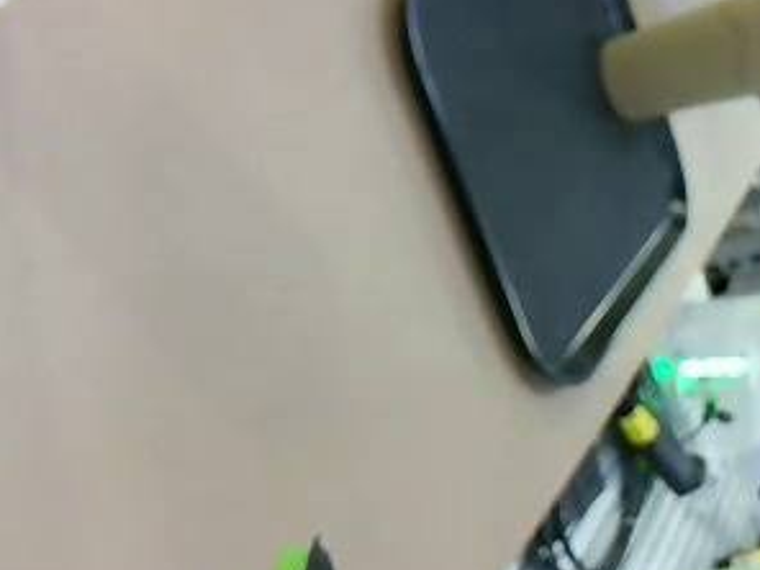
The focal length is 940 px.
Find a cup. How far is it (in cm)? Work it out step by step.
Position in the image: (751, 42)
Endpoints: (695, 12), (729, 97)
Apparent size = sqrt((729 - 695)**2 + (97 - 12)**2) = 92 px
True size ~ 6.7 cm
Distance from the camera = focal length * true size / apparent size = 940 * 6.7 / 92 = 68.5 cm
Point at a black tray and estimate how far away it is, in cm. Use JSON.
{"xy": [568, 188], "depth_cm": 61.6}
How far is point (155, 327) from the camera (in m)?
0.32
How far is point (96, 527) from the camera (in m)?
0.28
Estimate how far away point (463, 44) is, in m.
0.54
